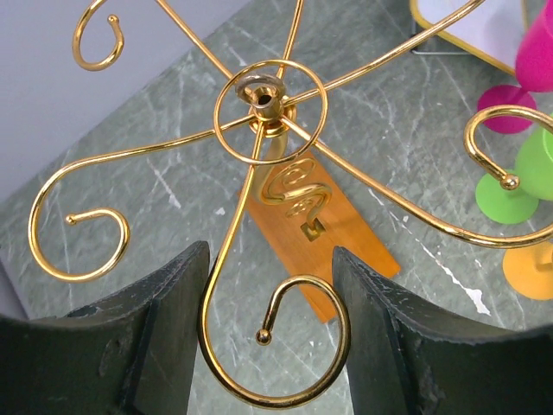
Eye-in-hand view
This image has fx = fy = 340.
### What is the distance between the camera and pixel (x=380, y=160)? (in cm)
about 47.6 centimetres

### What distance is there between pixel (x=473, y=36) and pixel (x=157, y=120)? (in cm)
about 46.2 centimetres

### How far away does pixel (x=161, y=213) sit from the point where this was shot? (in cm)
about 51.4 centimetres

### Using depth, how far is pixel (x=380, y=160) from pixel (x=161, y=213)? (in cm)
about 33.3 centimetres

### distance pixel (x=34, y=27) and pixel (x=76, y=93)
(in cm)
about 10.9 centimetres

### So how far away from us is pixel (x=76, y=93) in this picture? (in cm)
about 50.9 centimetres

